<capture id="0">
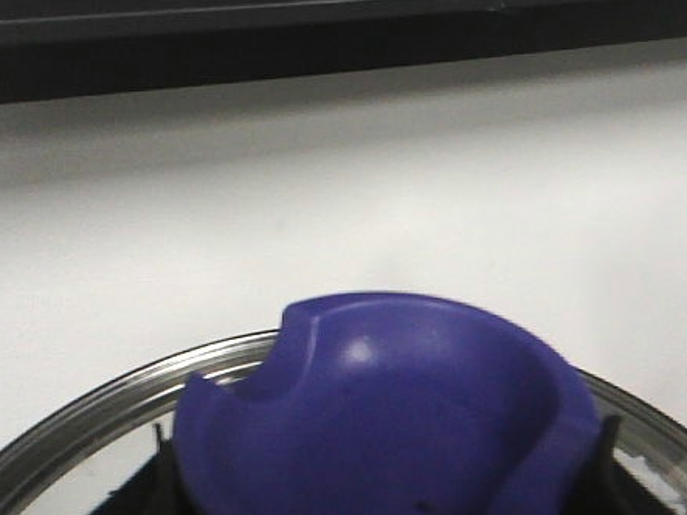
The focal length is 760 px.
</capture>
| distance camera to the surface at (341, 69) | 251 millimetres |
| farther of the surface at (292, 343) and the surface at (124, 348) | the surface at (124, 348) |
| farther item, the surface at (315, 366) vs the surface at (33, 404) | the surface at (33, 404) |
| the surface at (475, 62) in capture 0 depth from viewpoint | 327 millimetres |
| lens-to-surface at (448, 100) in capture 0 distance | 331 millimetres |
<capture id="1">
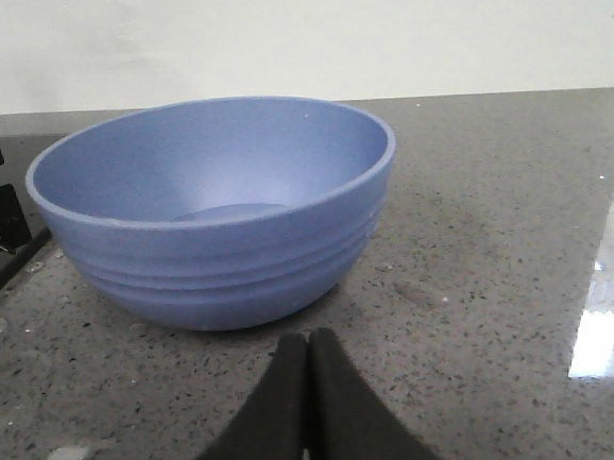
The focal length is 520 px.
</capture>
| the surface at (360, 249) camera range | 207 millimetres |
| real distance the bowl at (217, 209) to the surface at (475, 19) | 372 millimetres |
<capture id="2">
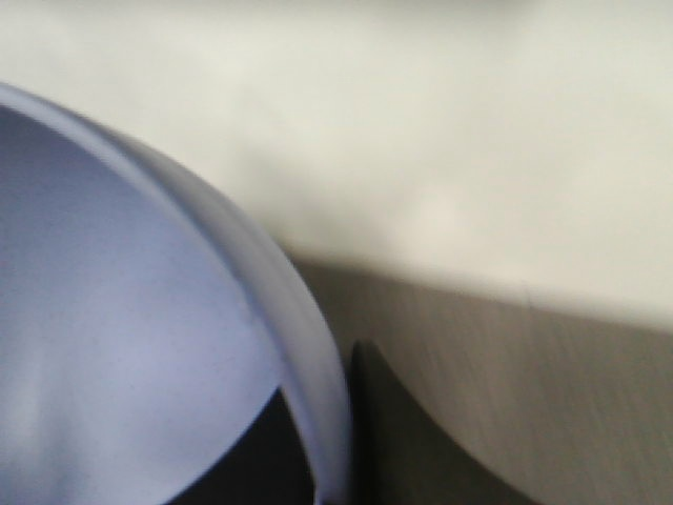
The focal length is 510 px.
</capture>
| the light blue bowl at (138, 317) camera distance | 158 millimetres |
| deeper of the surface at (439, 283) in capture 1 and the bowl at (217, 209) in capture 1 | the bowl at (217, 209) in capture 1 |
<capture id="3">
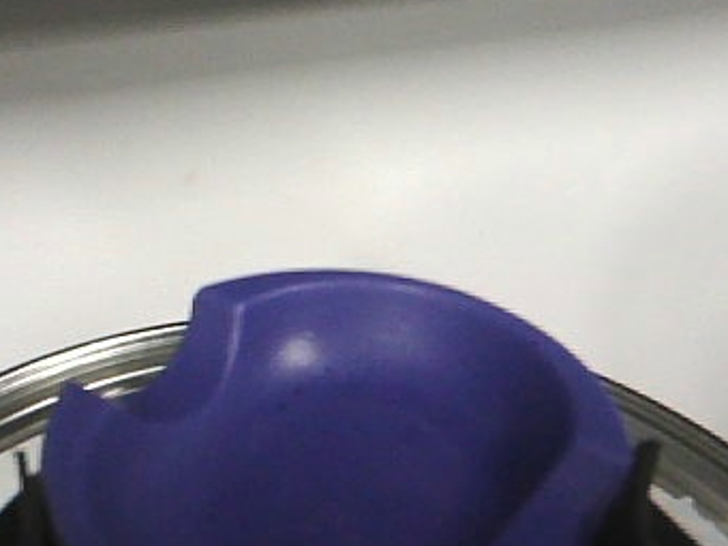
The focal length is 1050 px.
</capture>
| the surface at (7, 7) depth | 283 millimetres |
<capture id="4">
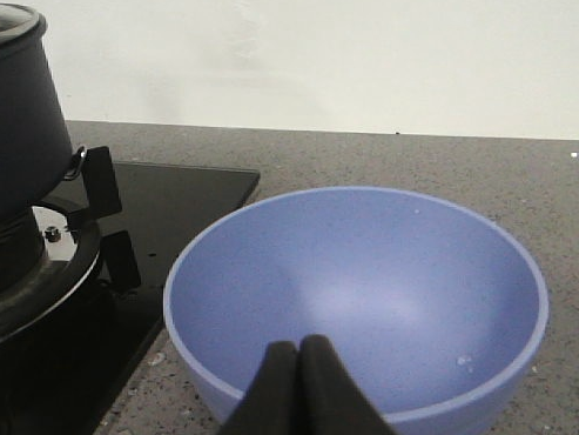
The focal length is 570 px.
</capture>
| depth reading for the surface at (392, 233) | 287 millimetres |
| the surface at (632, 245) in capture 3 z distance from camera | 405 millimetres |
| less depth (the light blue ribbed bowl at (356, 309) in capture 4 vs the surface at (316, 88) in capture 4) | the light blue ribbed bowl at (356, 309) in capture 4 |
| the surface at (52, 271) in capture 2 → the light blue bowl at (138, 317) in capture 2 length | 28 millimetres |
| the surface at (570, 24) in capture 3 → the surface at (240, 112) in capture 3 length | 117 millimetres |
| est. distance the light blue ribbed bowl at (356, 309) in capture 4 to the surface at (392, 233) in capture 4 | 43 millimetres |
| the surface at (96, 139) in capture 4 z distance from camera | 566 millimetres |
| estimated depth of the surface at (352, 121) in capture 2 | 381 millimetres |
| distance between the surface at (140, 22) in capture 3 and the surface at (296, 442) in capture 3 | 205 millimetres |
